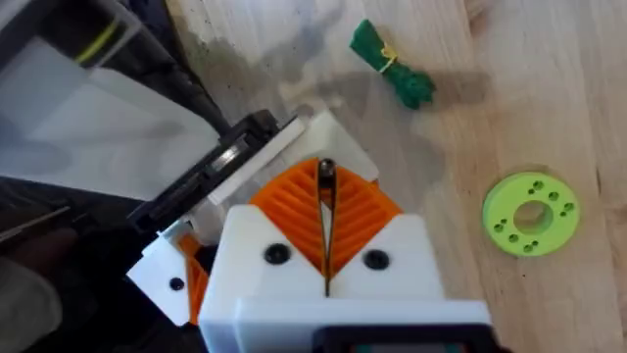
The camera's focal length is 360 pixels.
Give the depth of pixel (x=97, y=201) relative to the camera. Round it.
1.41 m
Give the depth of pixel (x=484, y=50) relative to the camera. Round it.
0.36 m
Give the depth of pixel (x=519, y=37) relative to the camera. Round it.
0.35 m
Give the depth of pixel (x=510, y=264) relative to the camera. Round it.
0.40 m
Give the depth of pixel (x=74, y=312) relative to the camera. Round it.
1.38 m
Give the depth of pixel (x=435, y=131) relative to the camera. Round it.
0.38 m
